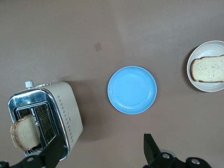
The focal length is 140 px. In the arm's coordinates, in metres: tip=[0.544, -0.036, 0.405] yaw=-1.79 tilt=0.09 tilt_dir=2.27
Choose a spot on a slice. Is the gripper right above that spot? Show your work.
Slice: pixel (25, 133)
Going straight down, the gripper lands at: (115, 85)
Error right in the picture: about -0.262 m
Error up in the picture: about -0.111 m
Picture right, in the arm's axes = (cos(yaw), sin(yaw)) = (cos(-1.79), sin(-1.79)) = (-0.217, -0.976)
Picture up, in the arm's axes = (-sin(yaw), cos(yaw)) = (0.976, -0.217)
Move = error right * picture right + error up * picture up = -0.262 * (-0.217, -0.976) + (-0.111) * (0.976, -0.217) = (-0.051, 0.280) m
New position = tip + move = (0.544, -0.036) + (-0.051, 0.280) = (0.493, 0.244) m
Length of the move = sqrt((-0.051)^2 + 0.280^2) = 0.285 m
Lined up (within 0.02 m)? 0.285 >= 0.02, so no
